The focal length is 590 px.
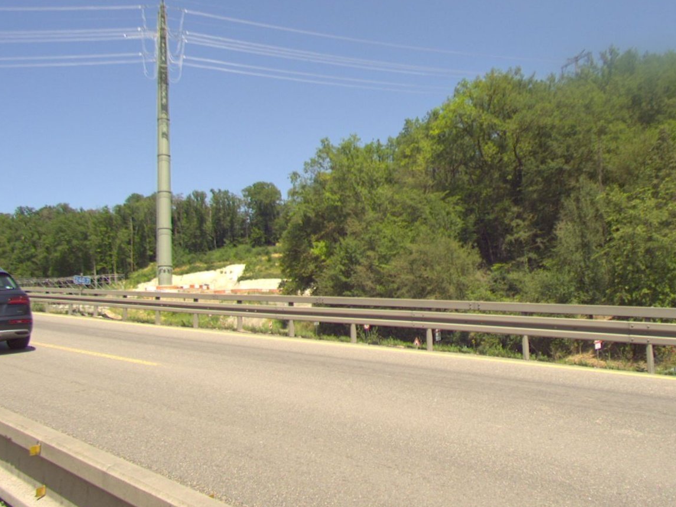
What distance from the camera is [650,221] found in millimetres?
39040

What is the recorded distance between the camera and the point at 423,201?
65309mm

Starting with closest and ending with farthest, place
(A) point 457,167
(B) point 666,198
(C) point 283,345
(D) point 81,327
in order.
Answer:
(C) point 283,345, (D) point 81,327, (B) point 666,198, (A) point 457,167

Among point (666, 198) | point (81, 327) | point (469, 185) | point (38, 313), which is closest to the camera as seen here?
point (38, 313)

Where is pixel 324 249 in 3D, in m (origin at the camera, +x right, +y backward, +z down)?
(-1.62, -72.71, -0.43)

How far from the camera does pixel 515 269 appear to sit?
55.6m

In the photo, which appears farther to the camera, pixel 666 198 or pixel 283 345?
pixel 666 198

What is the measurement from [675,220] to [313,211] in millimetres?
45047

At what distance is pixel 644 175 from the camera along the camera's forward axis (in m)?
46.2

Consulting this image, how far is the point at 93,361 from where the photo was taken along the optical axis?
1004 cm

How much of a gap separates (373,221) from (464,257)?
18784mm

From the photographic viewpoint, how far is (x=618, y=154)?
1877 inches

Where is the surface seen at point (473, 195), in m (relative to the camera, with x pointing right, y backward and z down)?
(17.42, -75.25, -7.31)

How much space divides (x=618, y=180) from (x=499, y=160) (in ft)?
72.6

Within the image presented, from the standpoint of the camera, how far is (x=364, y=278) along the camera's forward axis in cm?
5676

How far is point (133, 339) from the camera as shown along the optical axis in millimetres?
13666

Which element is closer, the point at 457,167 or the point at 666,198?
the point at 666,198

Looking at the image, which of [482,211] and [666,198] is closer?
[666,198]

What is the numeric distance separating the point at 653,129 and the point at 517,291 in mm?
17260

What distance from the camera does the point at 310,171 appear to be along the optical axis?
262 feet

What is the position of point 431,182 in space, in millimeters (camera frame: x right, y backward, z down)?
(10569, -66167, -7746)

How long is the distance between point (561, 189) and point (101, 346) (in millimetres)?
47323

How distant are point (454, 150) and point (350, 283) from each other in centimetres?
2691
